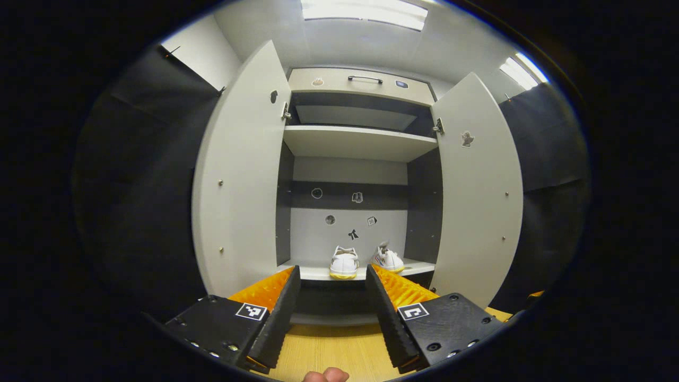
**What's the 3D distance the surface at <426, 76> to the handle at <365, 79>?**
approx 1944 millimeters

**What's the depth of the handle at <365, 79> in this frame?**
That's 456 millimeters.

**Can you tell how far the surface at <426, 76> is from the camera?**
Maybe 1474 millimeters.

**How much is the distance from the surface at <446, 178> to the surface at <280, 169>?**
They're about 484 millimeters apart.

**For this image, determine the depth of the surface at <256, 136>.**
About 278 millimeters.

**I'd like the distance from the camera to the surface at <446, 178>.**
Maybe 403 millimeters.

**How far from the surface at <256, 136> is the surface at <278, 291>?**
That's roughly 292 millimeters.

